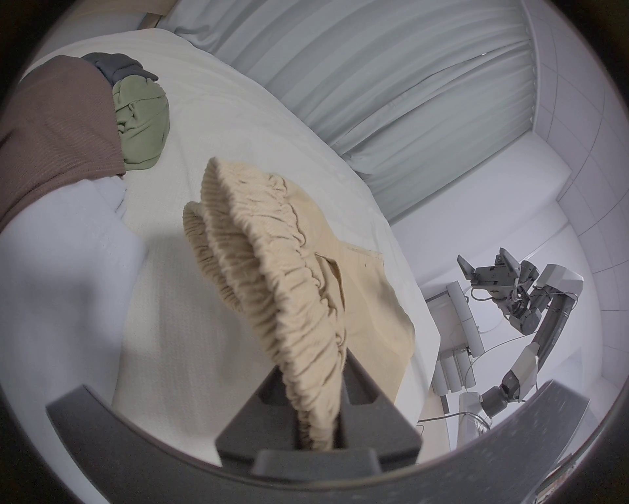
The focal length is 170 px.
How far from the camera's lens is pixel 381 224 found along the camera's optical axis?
3.120ft

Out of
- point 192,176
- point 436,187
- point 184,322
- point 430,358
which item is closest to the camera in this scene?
point 184,322

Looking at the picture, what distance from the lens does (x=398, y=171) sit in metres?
1.41

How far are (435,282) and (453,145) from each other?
70.48 inches

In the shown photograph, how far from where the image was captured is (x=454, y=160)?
132.1cm

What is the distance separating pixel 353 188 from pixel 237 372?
86.4cm

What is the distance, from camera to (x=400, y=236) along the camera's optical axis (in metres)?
2.01

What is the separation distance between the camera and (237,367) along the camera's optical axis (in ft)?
0.35

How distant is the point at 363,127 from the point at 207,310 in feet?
4.50

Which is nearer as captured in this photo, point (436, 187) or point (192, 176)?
point (192, 176)

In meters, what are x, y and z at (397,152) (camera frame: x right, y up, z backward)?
(0.711, 0.852, -1.231)

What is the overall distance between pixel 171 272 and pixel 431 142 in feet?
6.03

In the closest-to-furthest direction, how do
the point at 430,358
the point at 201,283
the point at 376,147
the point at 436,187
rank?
the point at 201,283
the point at 430,358
the point at 376,147
the point at 436,187

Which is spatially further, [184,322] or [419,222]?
[419,222]

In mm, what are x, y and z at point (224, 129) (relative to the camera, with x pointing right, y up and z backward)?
(-156, 214, -234)

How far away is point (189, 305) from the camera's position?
0.346 ft

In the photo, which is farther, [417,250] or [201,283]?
[417,250]

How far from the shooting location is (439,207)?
172.2 centimetres

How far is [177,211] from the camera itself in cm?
12.7

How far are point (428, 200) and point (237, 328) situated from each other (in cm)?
234.9

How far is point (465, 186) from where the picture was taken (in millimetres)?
1517

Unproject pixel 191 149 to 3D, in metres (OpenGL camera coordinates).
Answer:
(-0.156, 0.131, -0.166)

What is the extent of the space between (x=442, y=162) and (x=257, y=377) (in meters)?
2.09
